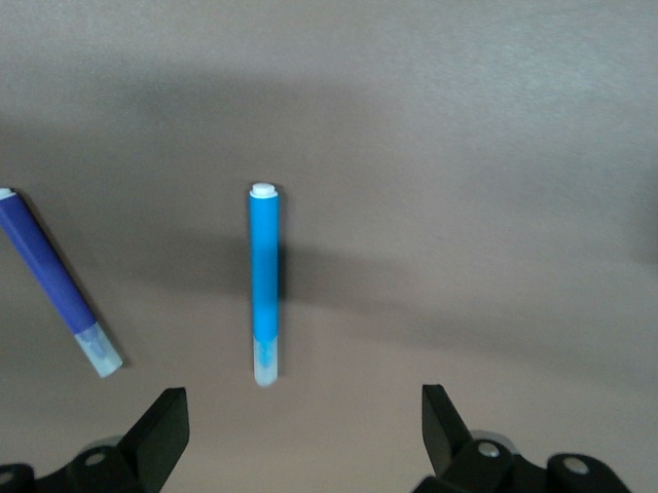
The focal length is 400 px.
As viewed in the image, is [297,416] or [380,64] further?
[297,416]

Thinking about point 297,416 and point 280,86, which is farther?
point 297,416

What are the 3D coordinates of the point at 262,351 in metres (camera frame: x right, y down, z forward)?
(-0.044, 0.067, 0.256)

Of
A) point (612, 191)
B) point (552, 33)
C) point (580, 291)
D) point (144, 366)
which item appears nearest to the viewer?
point (552, 33)

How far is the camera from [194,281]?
0.250 meters

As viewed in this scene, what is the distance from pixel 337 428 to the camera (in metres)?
0.289

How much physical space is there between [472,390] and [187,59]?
26.7 centimetres

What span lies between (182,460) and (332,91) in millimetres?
295

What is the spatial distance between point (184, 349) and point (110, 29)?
0.637ft

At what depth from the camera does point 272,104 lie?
0.208 metres

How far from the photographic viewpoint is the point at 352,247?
0.236 metres

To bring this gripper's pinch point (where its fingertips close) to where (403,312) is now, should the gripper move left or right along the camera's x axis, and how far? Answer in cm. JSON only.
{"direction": "right", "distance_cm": 5.6}

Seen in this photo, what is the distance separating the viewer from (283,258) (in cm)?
24.1

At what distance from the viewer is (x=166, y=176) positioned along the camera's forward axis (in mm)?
226

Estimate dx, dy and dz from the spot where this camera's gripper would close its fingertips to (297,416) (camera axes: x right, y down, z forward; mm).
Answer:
(-14, 62, 123)

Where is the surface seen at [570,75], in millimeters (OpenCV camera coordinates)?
(118, -85, 195)

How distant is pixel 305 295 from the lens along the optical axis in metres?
0.249

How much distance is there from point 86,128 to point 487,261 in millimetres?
240

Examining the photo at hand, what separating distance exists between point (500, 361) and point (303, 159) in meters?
0.180

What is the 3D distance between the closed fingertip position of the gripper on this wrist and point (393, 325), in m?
0.104

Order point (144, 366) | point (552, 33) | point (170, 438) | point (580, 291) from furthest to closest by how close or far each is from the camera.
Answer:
1. point (144, 366)
2. point (580, 291)
3. point (552, 33)
4. point (170, 438)

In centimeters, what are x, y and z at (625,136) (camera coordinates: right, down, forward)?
(15.2, -5.8, 20.4)

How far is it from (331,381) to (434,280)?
101 millimetres

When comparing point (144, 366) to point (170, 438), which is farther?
point (144, 366)

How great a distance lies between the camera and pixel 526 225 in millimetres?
224

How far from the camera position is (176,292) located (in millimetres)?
254

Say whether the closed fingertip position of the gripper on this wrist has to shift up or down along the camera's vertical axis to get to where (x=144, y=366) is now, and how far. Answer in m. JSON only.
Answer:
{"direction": "down", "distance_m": 0.023}
